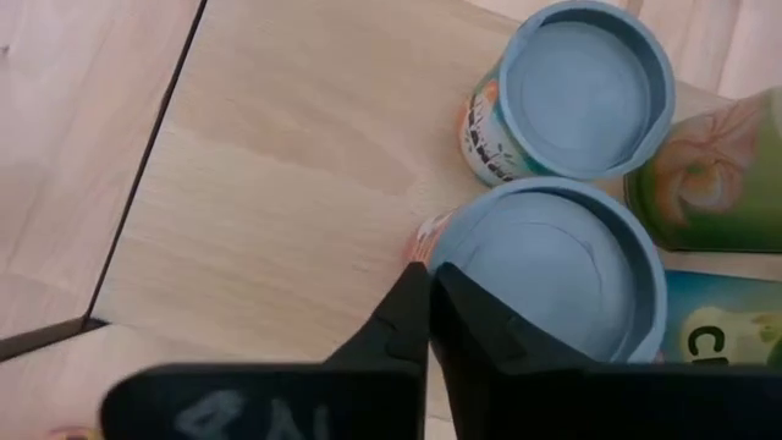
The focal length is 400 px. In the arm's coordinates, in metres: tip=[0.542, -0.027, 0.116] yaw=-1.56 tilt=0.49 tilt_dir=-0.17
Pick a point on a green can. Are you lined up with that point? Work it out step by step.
Green can: at (701, 193)
Going straight down, the gripper lands at: (396, 279)
Offset right in the image ≈ 0.118 m
Offset up in the image ≈ 0.035 m
Image right, in the arm's axes = (cos(yaw), sin(yaw)) = (cos(-1.56), sin(-1.56)) = (0.011, -1.000)
Image up, in the arm's axes = (-sin(yaw), cos(yaw)) = (1.000, 0.011)
Move = offset right * image right + offset up * image up = 0.118 * (0.011, -1.000) + 0.035 * (1.000, 0.011) = (0.036, -0.118) m
Target = tip + move = (0.542, -0.027) + (0.036, -0.118) = (0.578, -0.145) m
Length of the move = sqrt(0.036^2 + (-0.118)^2) = 0.123 m
Lined up (within 0.02 m)? 0.123 >= 0.02, so no
